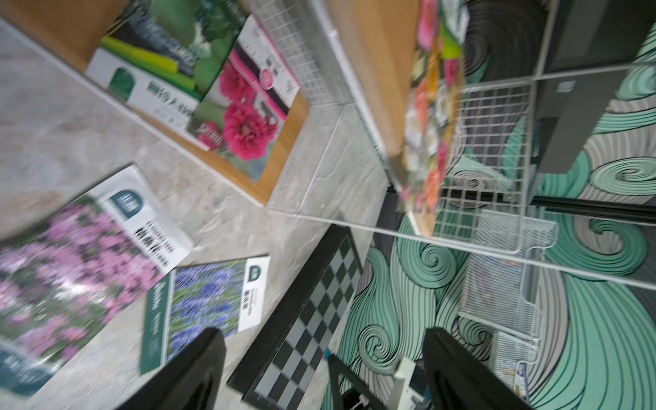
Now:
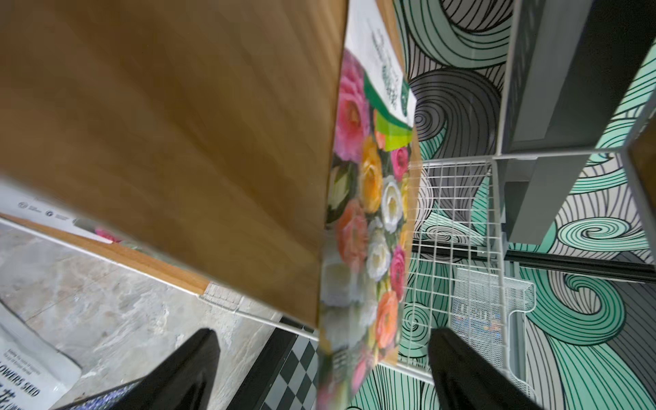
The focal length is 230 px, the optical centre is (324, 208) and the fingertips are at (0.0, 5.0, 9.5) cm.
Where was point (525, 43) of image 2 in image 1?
out of view
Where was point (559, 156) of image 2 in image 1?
[598, 72]
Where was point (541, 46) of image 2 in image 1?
out of view
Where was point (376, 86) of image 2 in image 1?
out of view
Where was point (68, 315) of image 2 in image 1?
[183, 202]
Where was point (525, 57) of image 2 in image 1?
out of view
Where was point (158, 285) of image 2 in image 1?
[235, 193]
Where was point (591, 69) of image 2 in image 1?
out of view
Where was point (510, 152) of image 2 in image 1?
[551, 72]
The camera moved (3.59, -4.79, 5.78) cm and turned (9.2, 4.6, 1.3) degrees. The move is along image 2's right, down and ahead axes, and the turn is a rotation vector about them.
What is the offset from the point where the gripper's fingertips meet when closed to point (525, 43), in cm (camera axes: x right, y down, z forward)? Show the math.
Match in image 1: out of view, so can't triangulate
Depth: about 16.5 cm
Right of the camera: about 14.5 cm
Down from the camera: about -11.1 cm
Offset = (right, down, depth) - fingertips = (14.5, -11.1, 16.5) - (0.0, 5.0, 9.5) = (14.5, -16.1, 7.0) cm
Would closing now pinch that exact spot? no
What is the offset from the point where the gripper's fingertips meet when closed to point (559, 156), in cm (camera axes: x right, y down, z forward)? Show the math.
Match in image 1: (598, 72)
Lens distortion: small, but non-square pixels can throw off triangulation
Depth: about 20.7 cm
Right of the camera: about 21.3 cm
Down from the camera: about -4.4 cm
Offset = (right, down, depth) - fingertips = (21.3, -4.4, 20.7) - (0.0, 5.0, 9.5) = (21.3, -9.4, 11.2) cm
Would closing now pinch that exact spot? no
